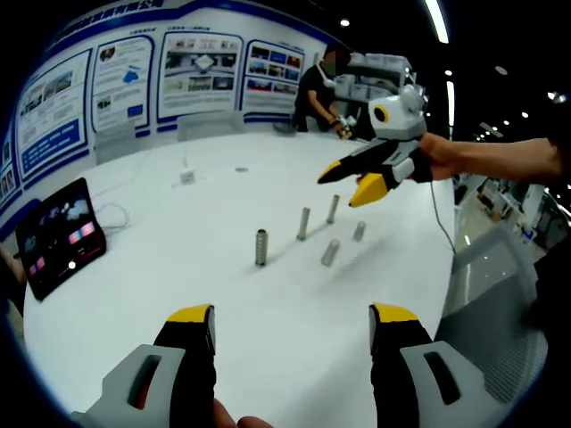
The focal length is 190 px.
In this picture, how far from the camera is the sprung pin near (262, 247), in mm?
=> About 234 mm from the camera.
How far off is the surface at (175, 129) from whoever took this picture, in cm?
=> The surface at (175, 129) sits about 159.6 cm away.
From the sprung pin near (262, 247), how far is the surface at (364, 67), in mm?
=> Just about 2734 mm.
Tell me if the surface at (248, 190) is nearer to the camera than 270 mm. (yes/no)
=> No
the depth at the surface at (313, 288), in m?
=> The depth is 0.234 m.
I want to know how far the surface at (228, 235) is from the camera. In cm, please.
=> It's 29.8 cm away.
